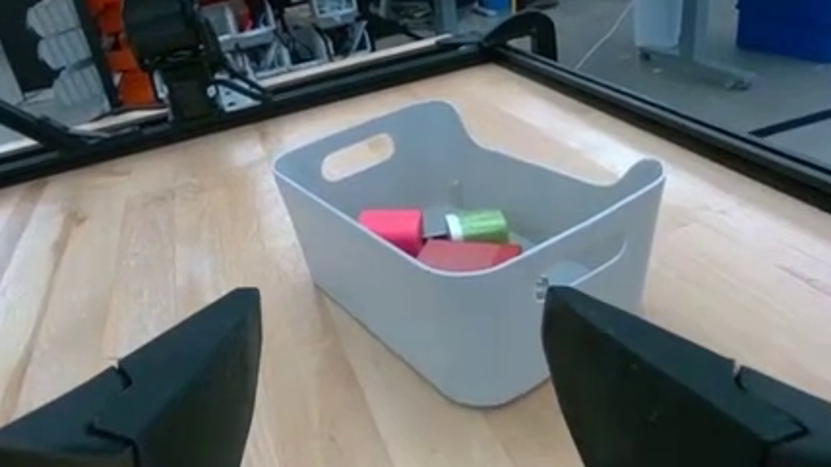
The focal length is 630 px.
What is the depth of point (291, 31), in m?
2.46
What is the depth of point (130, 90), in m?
2.83
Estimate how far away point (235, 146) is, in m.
0.68
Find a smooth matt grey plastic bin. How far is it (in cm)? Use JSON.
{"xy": [456, 320], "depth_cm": 25.8}
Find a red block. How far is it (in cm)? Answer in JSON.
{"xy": [396, 223], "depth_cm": 39.0}
